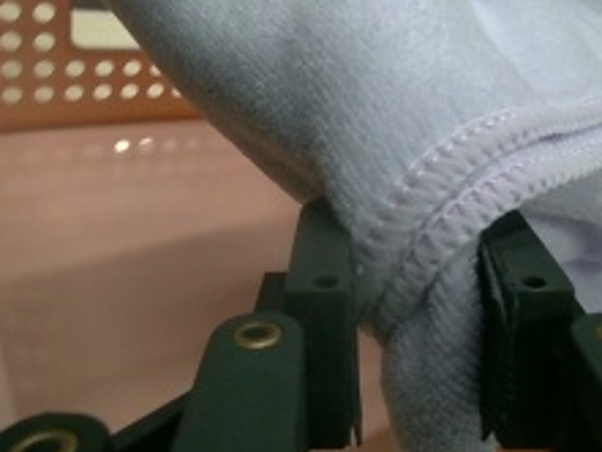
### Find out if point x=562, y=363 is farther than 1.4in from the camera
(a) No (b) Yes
(b)

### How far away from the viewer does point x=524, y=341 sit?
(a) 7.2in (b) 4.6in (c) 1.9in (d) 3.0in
(d)

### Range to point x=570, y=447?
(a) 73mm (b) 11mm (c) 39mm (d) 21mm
(a)

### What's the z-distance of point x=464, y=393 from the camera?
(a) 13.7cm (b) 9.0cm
(b)

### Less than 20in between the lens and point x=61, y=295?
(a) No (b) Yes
(b)

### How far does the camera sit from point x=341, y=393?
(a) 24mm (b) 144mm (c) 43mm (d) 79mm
(d)

